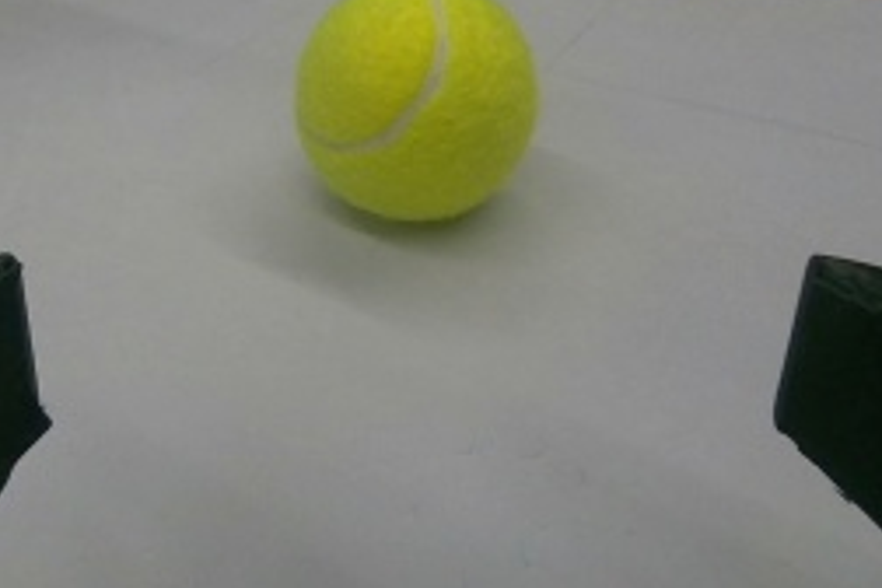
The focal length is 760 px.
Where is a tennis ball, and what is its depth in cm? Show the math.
Position in the image: (418, 92)
Opposite edges: (299, 96), (537, 96)
Size in the image = 537 - 299 = 238 px
Actual size: about 6.0 cm
Depth = focal length * actual size / size in the image = 760 * 6.0 / 238 = 19.2 cm
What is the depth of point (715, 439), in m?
0.163
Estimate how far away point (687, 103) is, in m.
0.277
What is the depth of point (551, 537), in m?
0.146
